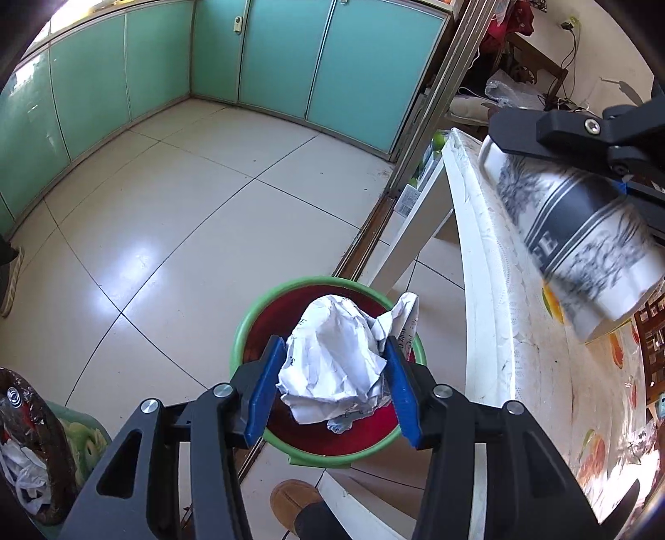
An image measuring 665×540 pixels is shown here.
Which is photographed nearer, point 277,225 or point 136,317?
point 136,317

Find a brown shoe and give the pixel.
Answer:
[295, 505]

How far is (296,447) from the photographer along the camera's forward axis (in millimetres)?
244

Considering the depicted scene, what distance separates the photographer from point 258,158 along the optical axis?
2.836 feet

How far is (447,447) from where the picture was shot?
52mm

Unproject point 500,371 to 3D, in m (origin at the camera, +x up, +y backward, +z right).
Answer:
(-0.057, -0.127, 0.104)

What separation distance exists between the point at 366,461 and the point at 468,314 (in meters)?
0.439

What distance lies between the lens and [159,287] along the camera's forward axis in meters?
0.535

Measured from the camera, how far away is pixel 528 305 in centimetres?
14.5

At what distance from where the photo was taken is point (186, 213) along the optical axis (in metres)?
0.666

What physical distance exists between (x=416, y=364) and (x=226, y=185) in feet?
2.752

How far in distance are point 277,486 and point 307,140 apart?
1190 mm

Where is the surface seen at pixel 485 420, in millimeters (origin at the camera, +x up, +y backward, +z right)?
(-46, -63, 50)

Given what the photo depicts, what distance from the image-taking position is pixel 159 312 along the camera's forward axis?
0.504 m

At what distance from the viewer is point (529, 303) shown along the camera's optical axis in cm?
14.6

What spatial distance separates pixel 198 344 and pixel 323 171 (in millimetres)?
724

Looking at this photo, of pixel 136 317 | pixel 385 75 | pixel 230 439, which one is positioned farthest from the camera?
pixel 385 75

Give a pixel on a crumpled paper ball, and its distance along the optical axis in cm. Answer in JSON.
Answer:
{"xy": [339, 366], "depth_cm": 9.2}

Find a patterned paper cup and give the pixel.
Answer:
(582, 245)

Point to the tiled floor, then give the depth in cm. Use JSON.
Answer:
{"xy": [179, 216], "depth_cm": 65.4}

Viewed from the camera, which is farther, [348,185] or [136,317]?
[348,185]
